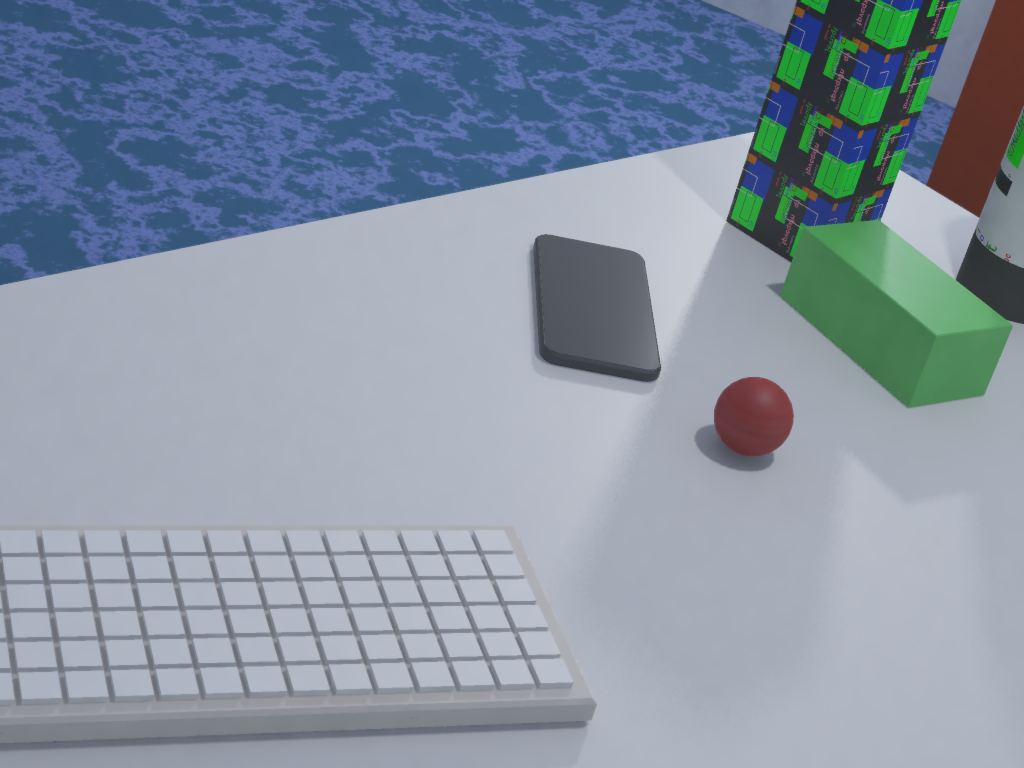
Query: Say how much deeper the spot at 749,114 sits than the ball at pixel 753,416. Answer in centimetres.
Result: around 226 centimeters
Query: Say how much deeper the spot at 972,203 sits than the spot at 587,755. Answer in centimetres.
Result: around 226 centimeters
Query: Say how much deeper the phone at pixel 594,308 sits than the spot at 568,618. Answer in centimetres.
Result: around 25 centimeters
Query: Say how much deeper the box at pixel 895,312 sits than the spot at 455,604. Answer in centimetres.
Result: around 29 centimeters
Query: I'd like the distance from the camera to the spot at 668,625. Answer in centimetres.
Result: around 98 centimeters
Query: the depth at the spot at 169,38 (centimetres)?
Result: around 309 centimeters
